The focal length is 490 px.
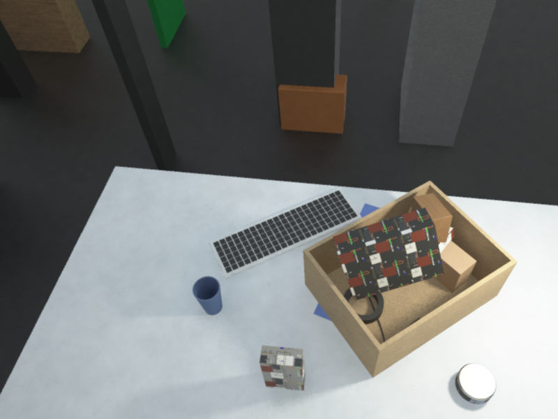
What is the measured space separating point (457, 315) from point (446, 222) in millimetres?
228

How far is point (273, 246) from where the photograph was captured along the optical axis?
4.575 feet

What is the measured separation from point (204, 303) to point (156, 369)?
0.202 m

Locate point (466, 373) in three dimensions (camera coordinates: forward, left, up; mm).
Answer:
(1123, -430, -375)

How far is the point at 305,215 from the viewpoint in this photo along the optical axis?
1.455m

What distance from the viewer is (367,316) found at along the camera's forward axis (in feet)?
4.031

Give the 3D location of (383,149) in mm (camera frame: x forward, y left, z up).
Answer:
(2696, -578, 332)

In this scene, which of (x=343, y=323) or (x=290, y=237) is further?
(x=290, y=237)

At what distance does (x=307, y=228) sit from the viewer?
56.10 inches

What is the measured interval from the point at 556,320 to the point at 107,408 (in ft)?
3.669

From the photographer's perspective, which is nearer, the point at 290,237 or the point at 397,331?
the point at 397,331

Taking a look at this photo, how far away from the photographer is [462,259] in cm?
122.9

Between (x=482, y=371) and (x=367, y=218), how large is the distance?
44.0cm

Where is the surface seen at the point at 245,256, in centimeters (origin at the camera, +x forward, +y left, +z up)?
(137.8, 9.5, -13.3)

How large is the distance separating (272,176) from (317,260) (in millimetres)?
1420

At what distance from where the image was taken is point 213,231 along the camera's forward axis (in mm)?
1460

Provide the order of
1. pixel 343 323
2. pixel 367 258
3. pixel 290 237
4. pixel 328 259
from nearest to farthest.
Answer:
pixel 367 258 < pixel 343 323 < pixel 328 259 < pixel 290 237

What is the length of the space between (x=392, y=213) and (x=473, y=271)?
265mm

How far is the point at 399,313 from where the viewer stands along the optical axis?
1.257 metres

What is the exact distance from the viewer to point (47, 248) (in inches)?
96.13

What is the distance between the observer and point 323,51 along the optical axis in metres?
2.418

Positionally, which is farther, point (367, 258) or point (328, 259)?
point (328, 259)

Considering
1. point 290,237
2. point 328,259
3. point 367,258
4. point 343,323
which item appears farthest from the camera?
point 290,237
